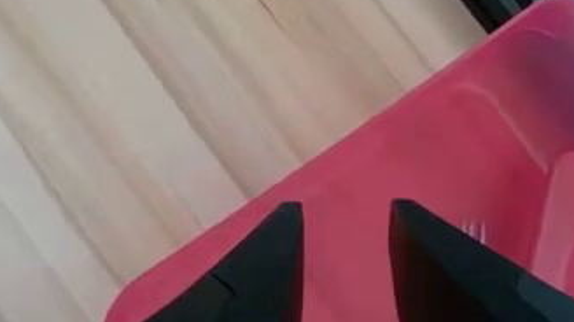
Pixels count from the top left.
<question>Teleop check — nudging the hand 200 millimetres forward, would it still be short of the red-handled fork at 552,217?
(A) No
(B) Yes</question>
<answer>A</answer>
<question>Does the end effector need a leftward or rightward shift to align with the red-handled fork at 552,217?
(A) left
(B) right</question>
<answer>B</answer>
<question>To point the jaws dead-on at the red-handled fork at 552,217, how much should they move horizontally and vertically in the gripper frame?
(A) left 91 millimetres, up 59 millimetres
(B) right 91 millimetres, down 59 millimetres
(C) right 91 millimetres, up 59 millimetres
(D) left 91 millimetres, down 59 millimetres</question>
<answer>B</answer>
